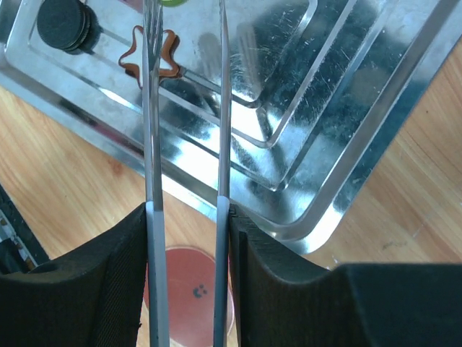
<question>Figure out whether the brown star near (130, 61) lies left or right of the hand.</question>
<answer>Relative to the gripper, the brown star near (130, 61) is on the left.</answer>
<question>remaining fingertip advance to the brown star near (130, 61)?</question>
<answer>The approach-axis offset between the TCP and the brown star near (130, 61) is 14.2 centimeters.</answer>
